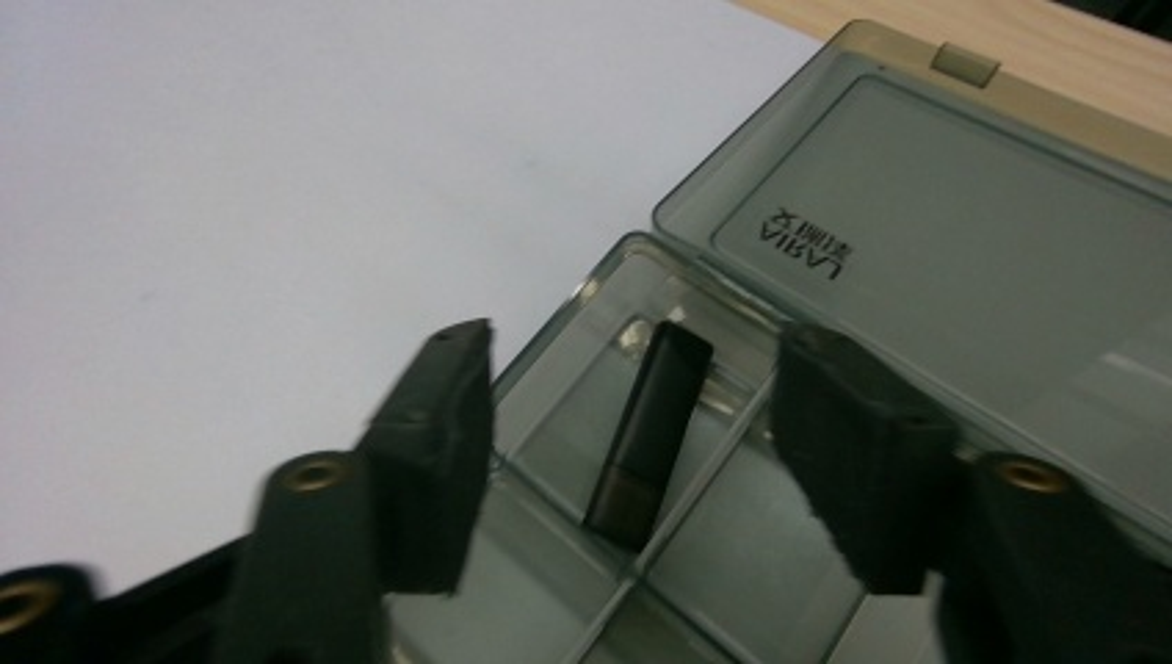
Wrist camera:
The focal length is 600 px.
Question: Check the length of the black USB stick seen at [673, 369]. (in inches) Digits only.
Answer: 2.4

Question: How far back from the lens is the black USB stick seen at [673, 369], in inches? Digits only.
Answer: 6.6

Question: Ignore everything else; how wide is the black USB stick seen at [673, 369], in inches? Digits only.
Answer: 0.6

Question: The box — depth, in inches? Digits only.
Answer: 7.2

